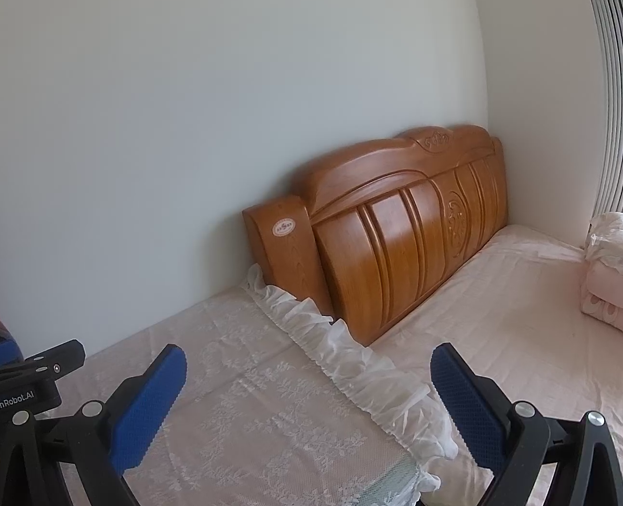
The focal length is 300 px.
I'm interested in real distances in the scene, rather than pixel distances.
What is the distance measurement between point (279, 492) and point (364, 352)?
0.915ft

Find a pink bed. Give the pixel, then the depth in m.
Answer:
[525, 322], 0.841 m

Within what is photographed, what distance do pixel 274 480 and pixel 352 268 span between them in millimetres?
557

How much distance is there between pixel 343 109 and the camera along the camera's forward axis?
0.800 meters

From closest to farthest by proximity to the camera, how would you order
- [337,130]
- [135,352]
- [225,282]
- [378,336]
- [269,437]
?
[269,437] < [135,352] < [225,282] < [337,130] < [378,336]

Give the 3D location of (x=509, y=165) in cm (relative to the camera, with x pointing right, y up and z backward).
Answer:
(113.4, 51.4, -138.2)

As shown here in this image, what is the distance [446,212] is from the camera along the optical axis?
1011 millimetres

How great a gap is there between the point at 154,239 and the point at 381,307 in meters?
0.658

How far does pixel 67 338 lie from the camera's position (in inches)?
20.43

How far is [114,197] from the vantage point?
0.529 meters

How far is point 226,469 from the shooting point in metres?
0.327

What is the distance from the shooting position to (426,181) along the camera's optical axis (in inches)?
37.73

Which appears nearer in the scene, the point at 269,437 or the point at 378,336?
the point at 269,437

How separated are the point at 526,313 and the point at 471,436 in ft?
3.655

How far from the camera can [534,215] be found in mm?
1354

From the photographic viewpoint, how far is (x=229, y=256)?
736 millimetres

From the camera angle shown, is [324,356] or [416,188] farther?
[416,188]

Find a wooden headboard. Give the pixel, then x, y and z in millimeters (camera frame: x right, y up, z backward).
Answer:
(395, 231), at (251, 66, -863)

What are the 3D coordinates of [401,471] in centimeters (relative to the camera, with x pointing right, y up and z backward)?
(12.2, -29.2, -30.6)
